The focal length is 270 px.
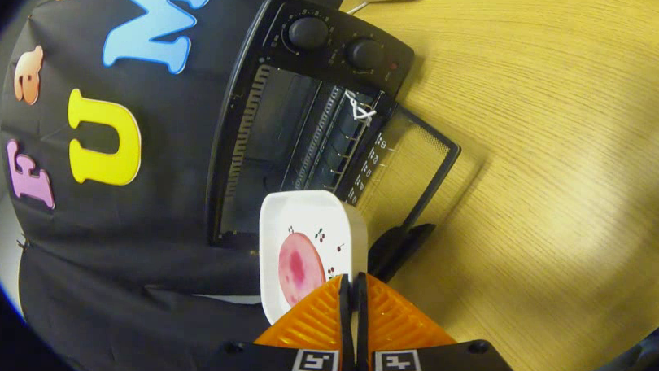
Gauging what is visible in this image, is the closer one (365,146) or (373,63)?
(373,63)

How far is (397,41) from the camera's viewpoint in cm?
23.3

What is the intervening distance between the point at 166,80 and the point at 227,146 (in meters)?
0.538

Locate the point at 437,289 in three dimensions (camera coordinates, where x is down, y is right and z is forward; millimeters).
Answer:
(114, 98, 219)

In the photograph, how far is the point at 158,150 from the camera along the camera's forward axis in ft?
2.177

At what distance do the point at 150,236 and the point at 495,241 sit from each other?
3.281ft

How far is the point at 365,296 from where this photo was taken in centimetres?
11.5

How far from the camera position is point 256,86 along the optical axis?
0.231 m

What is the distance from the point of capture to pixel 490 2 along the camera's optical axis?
0.166m

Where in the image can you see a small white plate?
[312,229]

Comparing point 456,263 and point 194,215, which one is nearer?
point 456,263

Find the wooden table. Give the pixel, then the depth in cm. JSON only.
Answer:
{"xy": [565, 158], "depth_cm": 12.6}

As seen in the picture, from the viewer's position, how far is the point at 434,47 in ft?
0.808

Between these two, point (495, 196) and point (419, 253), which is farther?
point (419, 253)

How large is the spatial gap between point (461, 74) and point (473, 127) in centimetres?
6.7

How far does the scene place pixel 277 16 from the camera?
187mm

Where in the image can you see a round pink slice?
(300, 268)

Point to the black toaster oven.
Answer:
(288, 132)

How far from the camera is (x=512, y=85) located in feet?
0.532

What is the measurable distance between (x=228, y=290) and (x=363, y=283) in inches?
43.28

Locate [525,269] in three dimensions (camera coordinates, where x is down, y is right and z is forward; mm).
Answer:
(74, 141, 148)
